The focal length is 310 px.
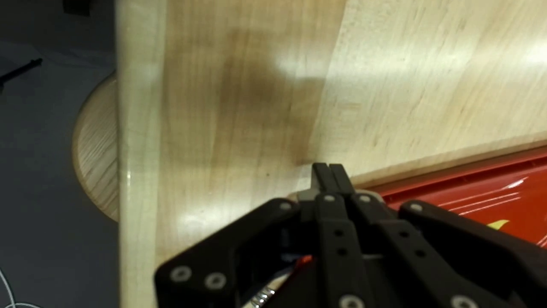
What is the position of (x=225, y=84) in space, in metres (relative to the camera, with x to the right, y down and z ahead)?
(-0.023, -0.034, 0.152)

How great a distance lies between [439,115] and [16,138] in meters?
1.39

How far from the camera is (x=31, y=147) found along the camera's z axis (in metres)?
1.15

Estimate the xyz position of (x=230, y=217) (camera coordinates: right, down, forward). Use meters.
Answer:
(-0.026, 0.039, 0.190)

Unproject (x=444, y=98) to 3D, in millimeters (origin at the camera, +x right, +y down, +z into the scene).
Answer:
(97, -32, 179)

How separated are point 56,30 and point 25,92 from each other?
247mm

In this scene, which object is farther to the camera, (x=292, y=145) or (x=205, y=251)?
(x=292, y=145)

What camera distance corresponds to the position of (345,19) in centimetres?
14.8

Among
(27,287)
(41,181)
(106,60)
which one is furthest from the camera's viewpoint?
(27,287)

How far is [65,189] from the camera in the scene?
1.26 meters

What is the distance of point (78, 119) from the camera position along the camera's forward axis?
0.47 m

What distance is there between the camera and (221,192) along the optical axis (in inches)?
7.08

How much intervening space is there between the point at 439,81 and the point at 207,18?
0.13 metres

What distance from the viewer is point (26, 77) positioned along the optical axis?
3.405ft

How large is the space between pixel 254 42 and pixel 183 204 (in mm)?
97

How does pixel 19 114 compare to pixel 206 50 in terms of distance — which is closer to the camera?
pixel 206 50

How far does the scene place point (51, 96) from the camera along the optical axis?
3.559 feet

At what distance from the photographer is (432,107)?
181 millimetres

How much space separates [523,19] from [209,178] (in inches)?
7.39

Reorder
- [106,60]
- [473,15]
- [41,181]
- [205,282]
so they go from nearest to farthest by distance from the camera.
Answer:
[205,282] < [473,15] < [106,60] < [41,181]

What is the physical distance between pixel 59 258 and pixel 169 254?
1.56 meters

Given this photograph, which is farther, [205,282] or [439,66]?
[439,66]

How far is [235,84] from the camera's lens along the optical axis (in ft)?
0.50
